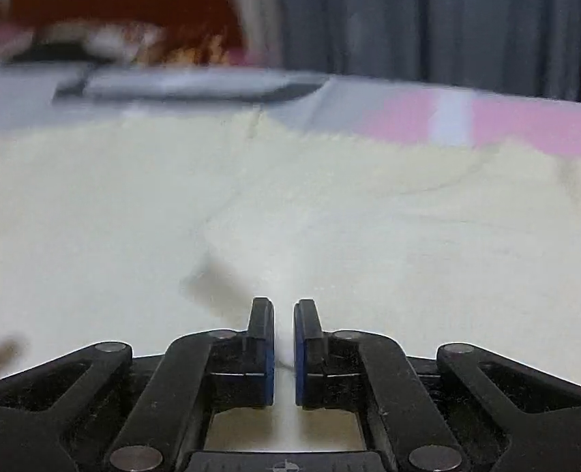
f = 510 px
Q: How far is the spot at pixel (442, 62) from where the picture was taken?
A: The camera is separated from the spot at pixel (442, 62) by 104.4 centimeters.
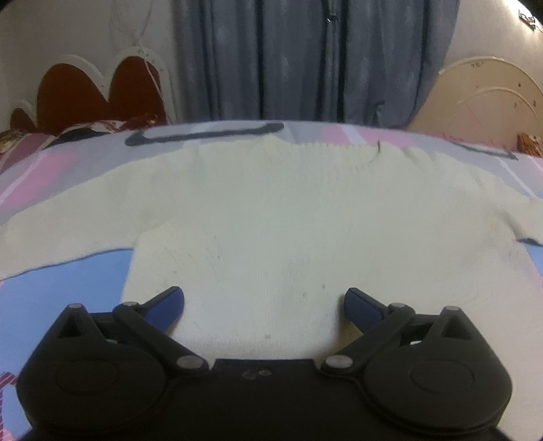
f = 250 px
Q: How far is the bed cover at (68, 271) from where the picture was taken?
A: The camera is separated from the bed cover at (68, 271) by 16.3 centimeters.
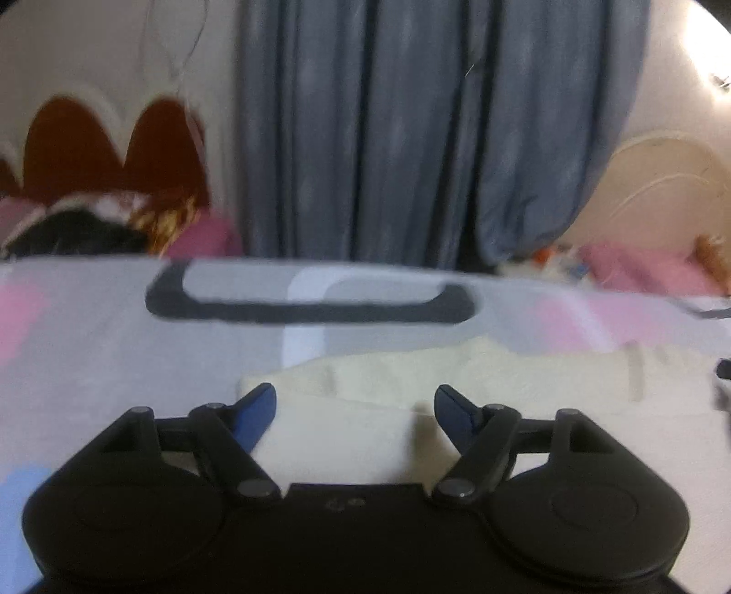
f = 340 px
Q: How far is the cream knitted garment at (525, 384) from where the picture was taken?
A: The camera is separated from the cream knitted garment at (525, 384) by 18.5 centimeters.
